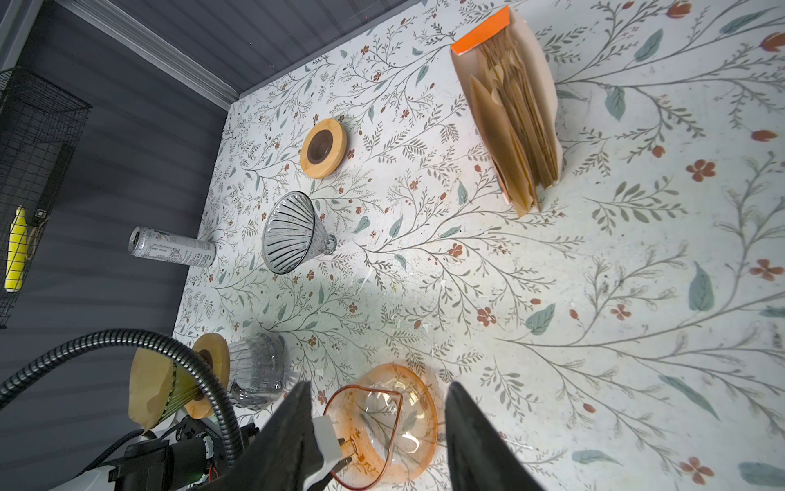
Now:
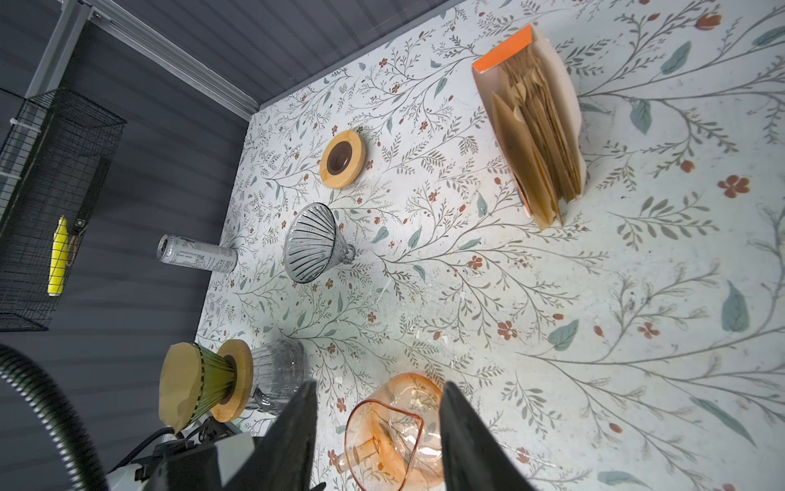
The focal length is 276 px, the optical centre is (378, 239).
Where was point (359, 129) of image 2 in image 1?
[341, 118]
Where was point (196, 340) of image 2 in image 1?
[173, 337]
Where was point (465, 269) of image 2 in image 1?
[446, 256]
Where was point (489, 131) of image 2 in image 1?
[470, 119]
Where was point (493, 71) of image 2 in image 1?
[472, 53]
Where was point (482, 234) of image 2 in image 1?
[462, 222]
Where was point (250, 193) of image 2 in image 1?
[229, 185]
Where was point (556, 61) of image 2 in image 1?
[534, 44]
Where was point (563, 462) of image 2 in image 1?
[539, 443]
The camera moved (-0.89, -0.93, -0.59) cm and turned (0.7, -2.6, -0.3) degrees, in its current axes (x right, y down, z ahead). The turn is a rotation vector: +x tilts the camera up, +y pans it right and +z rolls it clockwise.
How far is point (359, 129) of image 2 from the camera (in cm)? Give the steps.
Match in image 1: (341, 118)
Lens distortion: small
With the camera's turn undone = (341, 118) rotated by (-0.7, 2.6, 0.3) degrees = (354, 122)
Shift in y = 122 - 129 = -7 px, too small to triangulate
Estimated depth ~ 51.0 cm
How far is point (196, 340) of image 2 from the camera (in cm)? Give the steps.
Match in image 1: (173, 337)
Lens distortion: small
With the camera's turn undone = (173, 337) rotated by (-0.7, 2.6, 0.3) degrees = (190, 337)
Shift in x = 190 - 196 = -6 px, too small to triangulate
Estimated depth ~ 69.7 cm
